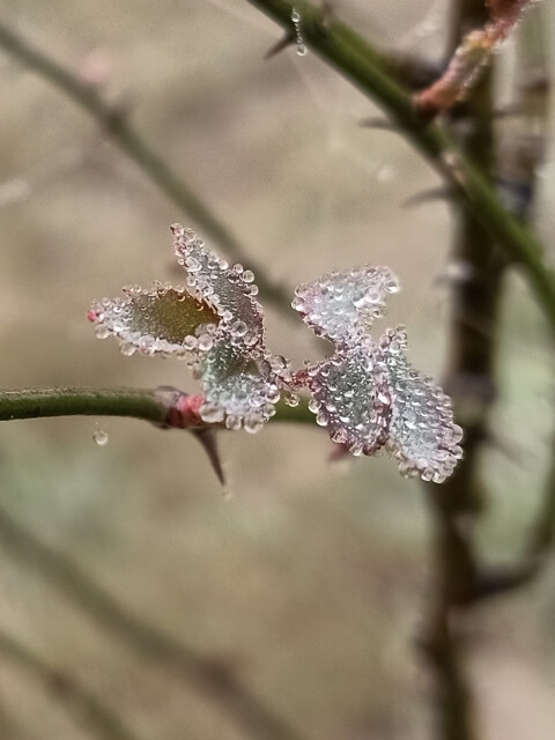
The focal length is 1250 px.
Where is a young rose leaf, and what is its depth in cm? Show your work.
Position in the image: (419, 416)
Opposite edges: (389, 330), (439, 482)
Span in pixels = sqrt((439 - 389)^2 + (482 - 330)^2) = 160 px
Actual span: about 1.4 cm
Distance from the camera = focal length * actual span / span in pixels = 1250 * 1.4 / 160 = 10.9 cm
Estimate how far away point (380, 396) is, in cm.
10.8
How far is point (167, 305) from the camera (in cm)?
11.2
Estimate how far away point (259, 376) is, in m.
0.109
